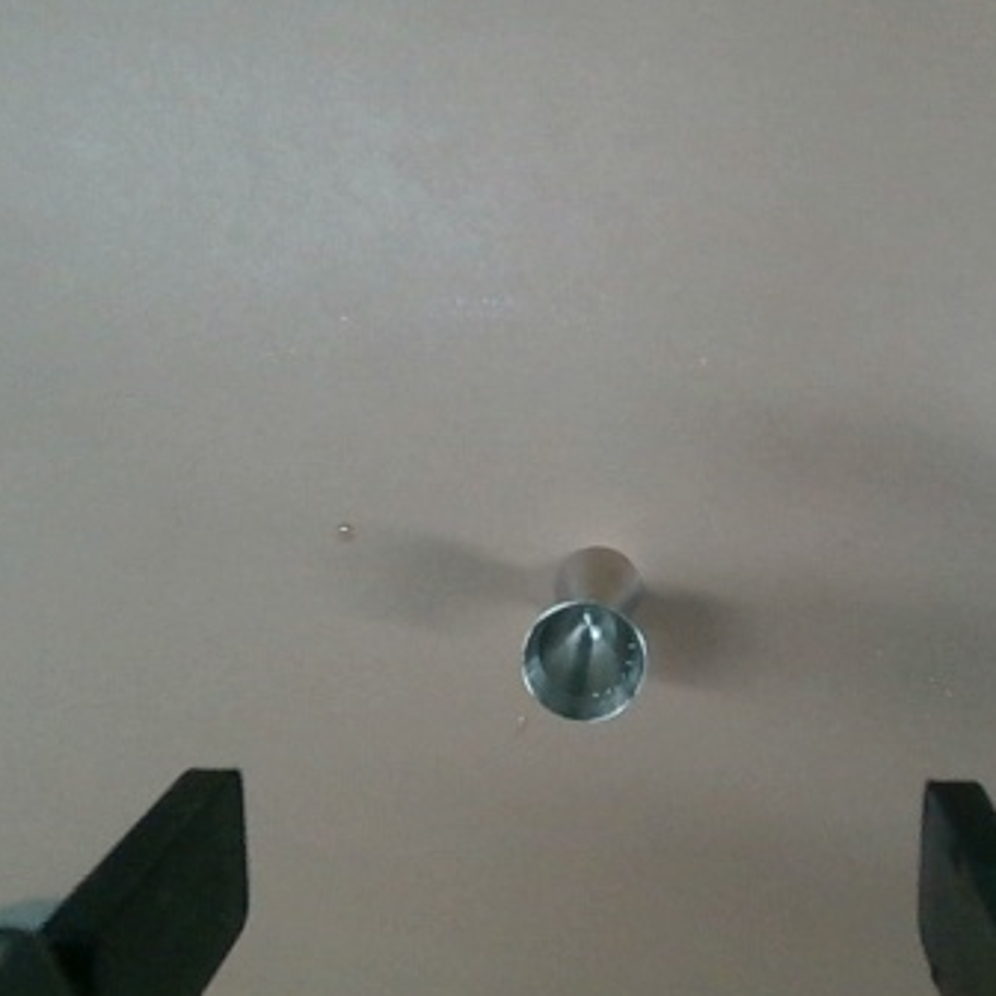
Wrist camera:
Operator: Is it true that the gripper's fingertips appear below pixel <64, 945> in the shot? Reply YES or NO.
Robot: NO.
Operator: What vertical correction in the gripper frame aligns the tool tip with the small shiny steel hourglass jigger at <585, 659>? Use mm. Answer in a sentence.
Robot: The TCP, moving up or down in the end effector's frame to center on the small shiny steel hourglass jigger at <585, 659>, needs to go 65 mm down.
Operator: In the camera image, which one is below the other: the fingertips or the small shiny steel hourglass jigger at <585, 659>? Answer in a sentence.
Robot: In the camera image, the fingertips are below the small shiny steel hourglass jigger at <585, 659>.
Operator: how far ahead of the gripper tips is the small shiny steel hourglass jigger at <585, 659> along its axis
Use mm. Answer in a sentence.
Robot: Moving straight along its axis, the tool tip reaches the level of the small shiny steel hourglass jigger at <585, 659> after 285 mm.
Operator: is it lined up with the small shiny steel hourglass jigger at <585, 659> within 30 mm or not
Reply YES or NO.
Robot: NO
